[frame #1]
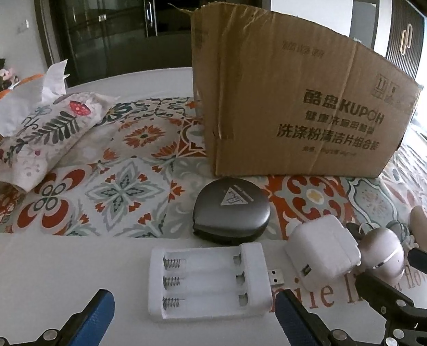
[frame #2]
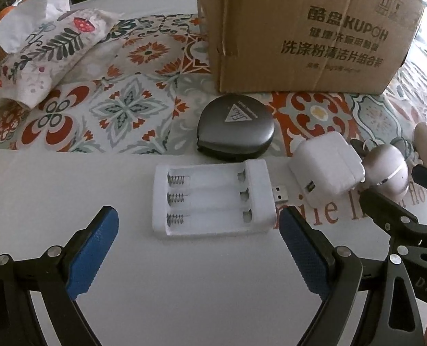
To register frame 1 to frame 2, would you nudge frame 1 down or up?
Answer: up
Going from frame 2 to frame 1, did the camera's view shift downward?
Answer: no
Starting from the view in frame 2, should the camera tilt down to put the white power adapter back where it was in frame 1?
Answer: no
